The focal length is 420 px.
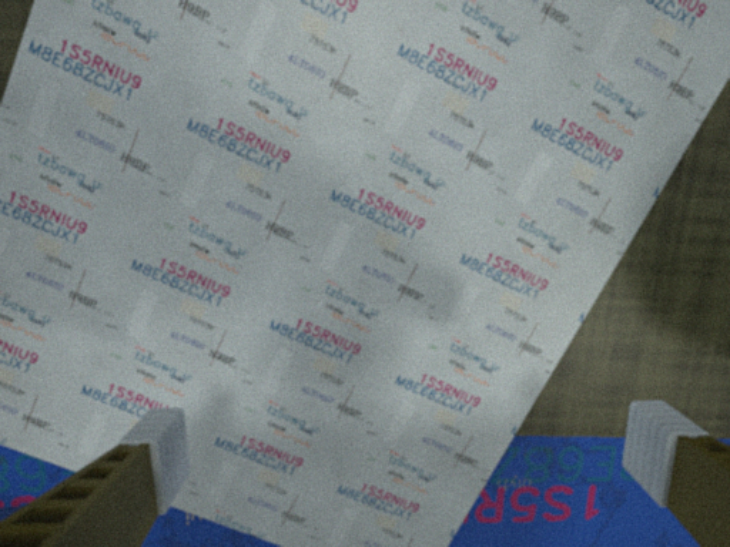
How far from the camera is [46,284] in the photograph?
0.145 meters

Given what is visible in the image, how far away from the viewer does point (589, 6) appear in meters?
0.137

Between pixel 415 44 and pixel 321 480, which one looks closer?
pixel 415 44

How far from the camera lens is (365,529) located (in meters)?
0.171

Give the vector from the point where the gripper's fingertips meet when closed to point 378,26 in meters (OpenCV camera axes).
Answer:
(-0.006, -0.120, 0.030)

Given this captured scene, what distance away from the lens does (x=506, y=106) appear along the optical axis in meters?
0.142

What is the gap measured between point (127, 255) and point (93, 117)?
0.045 m

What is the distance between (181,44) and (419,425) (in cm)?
15.6

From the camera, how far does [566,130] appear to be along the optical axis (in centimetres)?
14.4

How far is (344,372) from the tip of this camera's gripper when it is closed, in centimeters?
5.6

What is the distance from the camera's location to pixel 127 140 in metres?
0.137

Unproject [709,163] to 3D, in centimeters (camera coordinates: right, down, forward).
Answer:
(12.2, -3.9, 14.9)

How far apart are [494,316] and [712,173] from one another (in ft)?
0.302

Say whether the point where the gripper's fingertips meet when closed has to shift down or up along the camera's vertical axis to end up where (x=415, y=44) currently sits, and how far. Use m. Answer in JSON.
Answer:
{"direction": "up", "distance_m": 0.115}

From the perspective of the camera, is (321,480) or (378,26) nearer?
(378,26)

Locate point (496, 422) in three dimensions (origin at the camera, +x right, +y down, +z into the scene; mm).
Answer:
(52, 58, 165)

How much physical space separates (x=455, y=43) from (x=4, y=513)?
0.235m

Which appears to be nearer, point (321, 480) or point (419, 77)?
point (419, 77)

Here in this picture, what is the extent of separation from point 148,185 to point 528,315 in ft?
0.463

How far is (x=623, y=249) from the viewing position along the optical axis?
0.505 feet

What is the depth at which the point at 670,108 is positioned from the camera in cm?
14.5

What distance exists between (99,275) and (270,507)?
109 millimetres

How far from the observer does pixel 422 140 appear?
142 mm

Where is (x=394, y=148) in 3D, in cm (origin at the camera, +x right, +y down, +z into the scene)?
(1.0, -4.2, 14.2)
